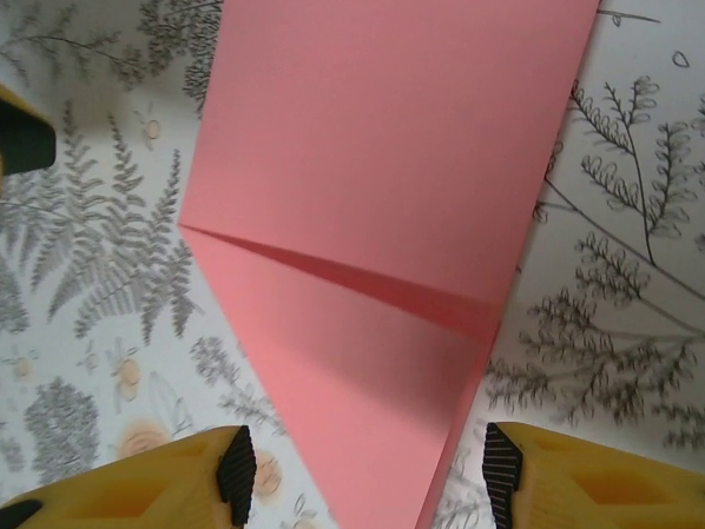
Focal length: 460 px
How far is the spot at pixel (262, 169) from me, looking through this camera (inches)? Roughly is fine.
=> About 6 inches
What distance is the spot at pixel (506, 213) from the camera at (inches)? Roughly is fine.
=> About 5 inches
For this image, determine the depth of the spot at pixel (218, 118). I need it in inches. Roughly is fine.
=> About 7 inches
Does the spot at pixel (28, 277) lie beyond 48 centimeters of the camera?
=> No
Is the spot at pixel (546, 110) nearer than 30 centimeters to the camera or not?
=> Yes
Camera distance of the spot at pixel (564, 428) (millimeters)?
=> About 117 millimeters
